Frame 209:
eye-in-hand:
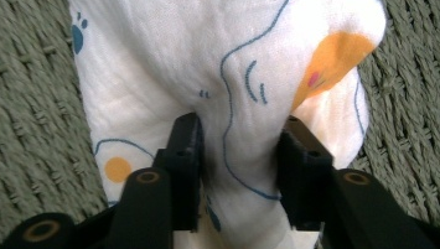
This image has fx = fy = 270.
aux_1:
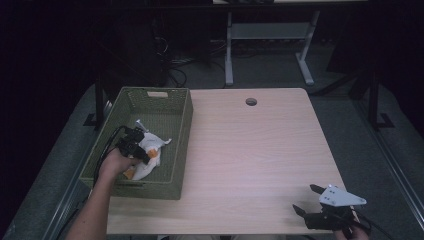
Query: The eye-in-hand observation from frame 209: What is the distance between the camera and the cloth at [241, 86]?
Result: Around 3.1 inches.
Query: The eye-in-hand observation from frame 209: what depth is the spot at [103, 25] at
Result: Around 3.5 inches.
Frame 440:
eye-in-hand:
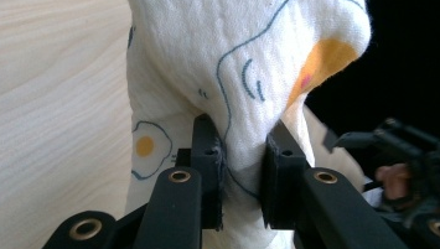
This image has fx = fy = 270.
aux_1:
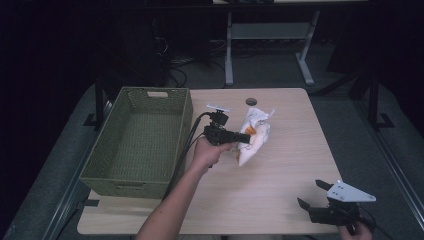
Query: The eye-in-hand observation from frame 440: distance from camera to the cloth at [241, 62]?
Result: Around 3.3 inches.
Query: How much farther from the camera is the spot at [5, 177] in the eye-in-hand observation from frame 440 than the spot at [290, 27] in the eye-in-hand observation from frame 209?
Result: 3.5 inches.
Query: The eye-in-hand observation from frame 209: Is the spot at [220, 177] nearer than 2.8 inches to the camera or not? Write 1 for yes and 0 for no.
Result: 0
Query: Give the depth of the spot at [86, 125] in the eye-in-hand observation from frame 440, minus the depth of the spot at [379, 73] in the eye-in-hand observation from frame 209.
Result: 3.4 inches.
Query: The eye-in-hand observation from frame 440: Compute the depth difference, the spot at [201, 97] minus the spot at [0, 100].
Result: Around -3.6 inches.
